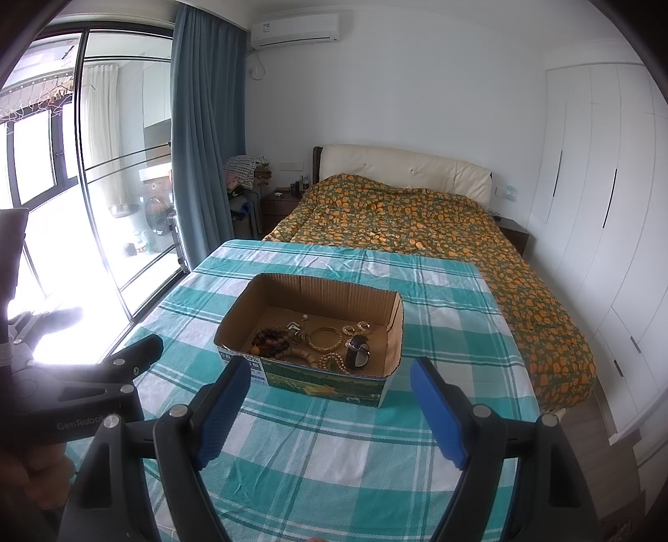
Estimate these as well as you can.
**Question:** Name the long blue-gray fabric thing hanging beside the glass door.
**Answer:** A curtain

**Question:** Estimate how far the table located at (334, 459) lies from the spot at pixel (279, 149) in the physical scene.
**Answer:** Approximately 269.9 cm.

**Question:** Now find how far the black watch located at (358, 350) is from the spot at pixel (363, 448).
**Answer:** Around 15.4 cm.

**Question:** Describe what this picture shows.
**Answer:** A gripper with blue pads faces an open cardboard box of bracelets and a watch on a teal and white plaid cloth, with a bed, white wardrobes and a sliding glass door in the bedroom behind it.

**Question:** Distance of the black watch located at (358, 350) from the lens?
**Answer:** That's 39.5 cm.

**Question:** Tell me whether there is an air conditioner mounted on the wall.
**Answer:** Yes, there is.

